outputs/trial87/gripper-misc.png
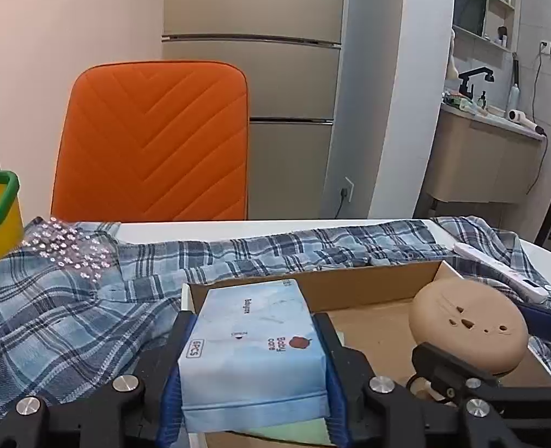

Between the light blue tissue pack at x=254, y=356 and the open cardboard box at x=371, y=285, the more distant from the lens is the open cardboard box.
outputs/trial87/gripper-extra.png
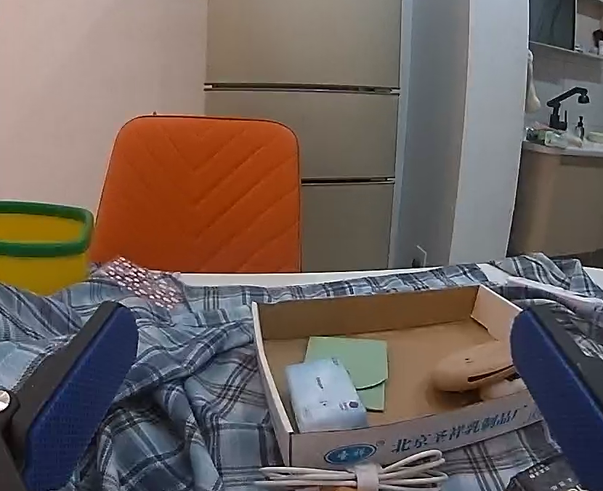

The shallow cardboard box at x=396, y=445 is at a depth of 10.0 inches.
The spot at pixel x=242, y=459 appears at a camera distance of 10.5 inches.
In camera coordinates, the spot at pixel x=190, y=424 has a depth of 10.7 inches.
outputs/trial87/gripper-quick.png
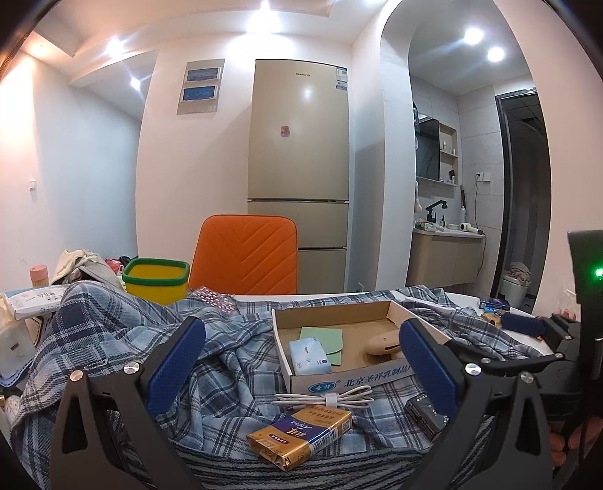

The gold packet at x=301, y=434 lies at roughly 6.0 inches from the camera.
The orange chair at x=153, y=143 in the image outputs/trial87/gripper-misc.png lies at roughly 20.7 inches from the camera.
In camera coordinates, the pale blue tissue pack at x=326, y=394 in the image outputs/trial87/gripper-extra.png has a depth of 11.3 inches.
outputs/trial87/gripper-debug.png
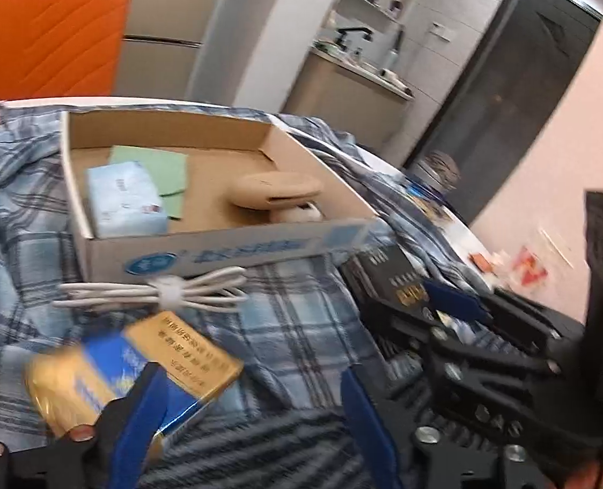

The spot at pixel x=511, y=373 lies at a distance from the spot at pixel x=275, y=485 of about 4.3 inches.
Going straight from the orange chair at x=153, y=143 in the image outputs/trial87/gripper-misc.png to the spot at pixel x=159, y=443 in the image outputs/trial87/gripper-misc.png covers 21.0 inches.
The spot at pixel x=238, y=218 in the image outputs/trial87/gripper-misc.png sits 20.8 inches from the camera.
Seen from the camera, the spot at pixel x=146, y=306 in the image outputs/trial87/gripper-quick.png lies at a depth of 8.9 inches.
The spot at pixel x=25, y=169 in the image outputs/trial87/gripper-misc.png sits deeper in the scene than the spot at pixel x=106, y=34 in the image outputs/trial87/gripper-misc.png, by 7.3 inches.
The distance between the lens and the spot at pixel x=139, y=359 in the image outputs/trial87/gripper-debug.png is 4.6 inches.
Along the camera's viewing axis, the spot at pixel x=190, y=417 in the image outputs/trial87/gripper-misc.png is 3.1 inches out.
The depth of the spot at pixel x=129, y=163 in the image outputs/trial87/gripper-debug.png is 8.1 inches.
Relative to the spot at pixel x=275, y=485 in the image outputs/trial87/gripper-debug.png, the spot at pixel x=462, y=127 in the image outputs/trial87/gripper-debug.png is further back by 106.6 inches.
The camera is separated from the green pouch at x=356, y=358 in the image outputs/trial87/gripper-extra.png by 14.8 inches.
